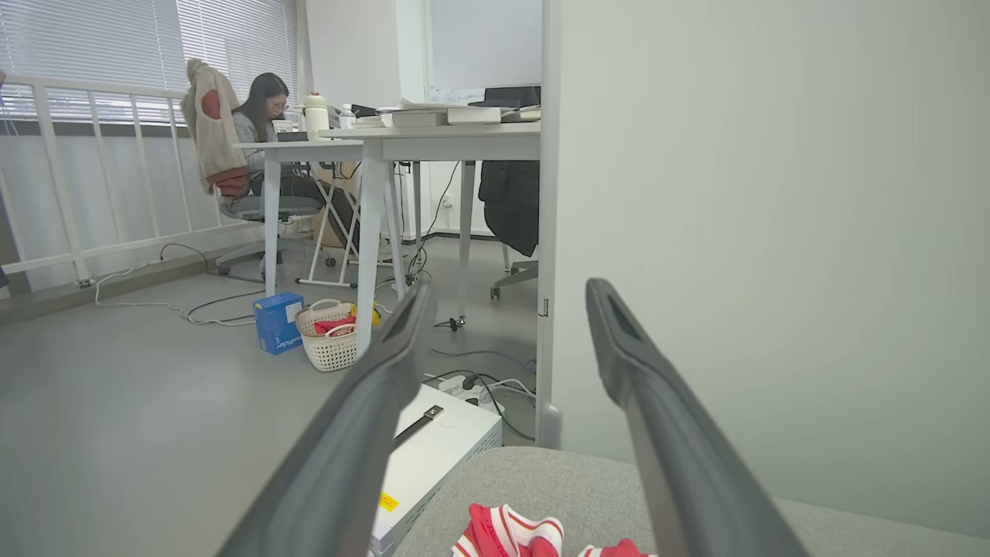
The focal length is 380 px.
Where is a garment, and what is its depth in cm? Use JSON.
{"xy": [207, 105], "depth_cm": 184.3}
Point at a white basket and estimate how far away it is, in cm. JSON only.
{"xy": [331, 350], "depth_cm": 126.7}
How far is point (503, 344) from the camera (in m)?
1.467
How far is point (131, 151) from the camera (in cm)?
202.5
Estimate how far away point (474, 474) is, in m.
0.433
